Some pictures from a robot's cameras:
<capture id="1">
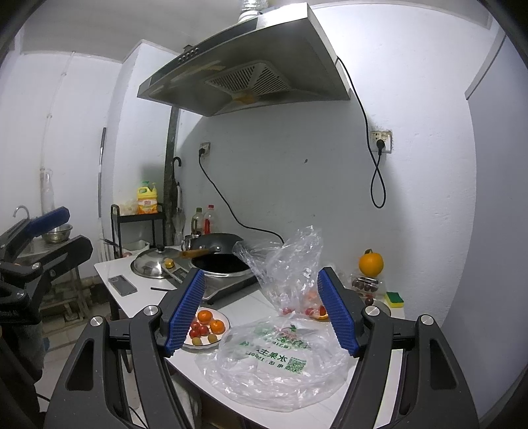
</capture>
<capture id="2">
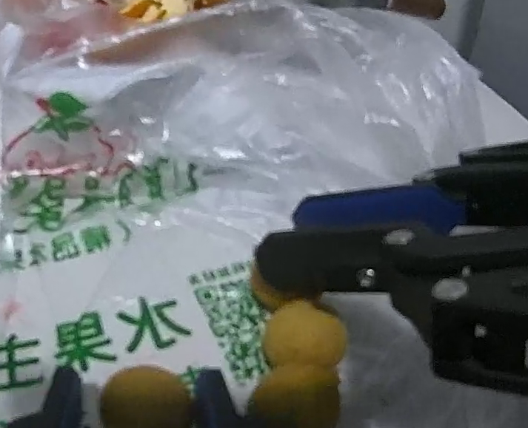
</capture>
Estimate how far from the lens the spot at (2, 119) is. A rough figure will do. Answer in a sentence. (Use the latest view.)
The distance between the lens and the spot at (2, 119) is 6 inches.
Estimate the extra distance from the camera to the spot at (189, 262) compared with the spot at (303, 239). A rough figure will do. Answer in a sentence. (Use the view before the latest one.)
The camera's distance to the spot at (189, 262) is greater than its distance to the spot at (303, 239) by 6 inches.
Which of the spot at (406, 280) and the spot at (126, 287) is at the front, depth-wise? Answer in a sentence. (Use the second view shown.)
Between the spot at (126, 287) and the spot at (406, 280), the nearer to the camera turns out to be the spot at (406, 280).
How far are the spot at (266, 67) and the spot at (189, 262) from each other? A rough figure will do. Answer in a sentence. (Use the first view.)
Measured in 3D, the distance from the spot at (266, 67) to the spot at (189, 262) is 33 inches.
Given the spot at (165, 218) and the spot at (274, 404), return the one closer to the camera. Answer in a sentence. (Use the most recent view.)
Of the spot at (165, 218) and the spot at (274, 404), the camera is closer to the spot at (274, 404).
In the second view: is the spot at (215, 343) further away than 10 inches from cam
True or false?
False.
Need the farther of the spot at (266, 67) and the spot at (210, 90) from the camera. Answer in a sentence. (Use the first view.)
When the spot at (266, 67) and the spot at (210, 90) are compared by camera distance, the farther is the spot at (210, 90).
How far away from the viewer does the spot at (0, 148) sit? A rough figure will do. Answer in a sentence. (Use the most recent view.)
The camera is separated from the spot at (0, 148) by 6 inches.
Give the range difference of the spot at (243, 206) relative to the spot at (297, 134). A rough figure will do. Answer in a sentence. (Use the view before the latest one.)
Seen from the camera, the spot at (243, 206) lies further off than the spot at (297, 134) by about 8 inches.
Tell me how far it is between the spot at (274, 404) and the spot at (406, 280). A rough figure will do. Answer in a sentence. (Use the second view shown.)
As the crow flies, the spot at (274, 404) to the spot at (406, 280) is 2 inches.
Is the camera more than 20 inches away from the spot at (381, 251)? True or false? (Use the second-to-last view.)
True.
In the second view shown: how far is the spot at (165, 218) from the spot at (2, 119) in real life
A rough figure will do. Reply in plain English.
Straight-line distance, the spot at (2, 119) to the spot at (165, 218): 3 inches.
